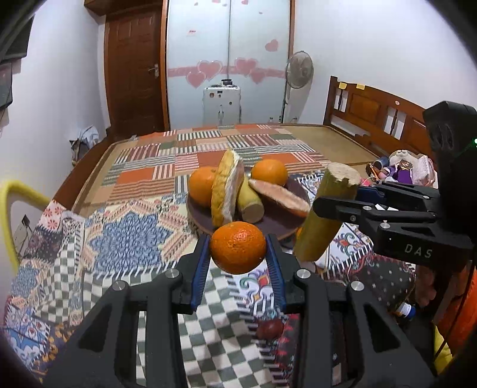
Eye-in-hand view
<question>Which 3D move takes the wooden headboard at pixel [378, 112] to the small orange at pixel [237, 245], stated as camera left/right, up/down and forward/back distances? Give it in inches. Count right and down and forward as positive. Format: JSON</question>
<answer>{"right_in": -41.6, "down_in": 25.1, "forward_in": -34.8}</answer>
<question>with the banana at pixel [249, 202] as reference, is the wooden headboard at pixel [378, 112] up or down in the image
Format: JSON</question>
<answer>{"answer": "up"}</answer>
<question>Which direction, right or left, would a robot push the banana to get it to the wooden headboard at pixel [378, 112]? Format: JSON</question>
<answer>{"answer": "right"}</answer>
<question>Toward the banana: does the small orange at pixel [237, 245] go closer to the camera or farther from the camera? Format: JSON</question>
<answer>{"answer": "farther"}</answer>
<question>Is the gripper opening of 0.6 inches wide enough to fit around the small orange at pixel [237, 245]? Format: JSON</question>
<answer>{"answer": false}</answer>
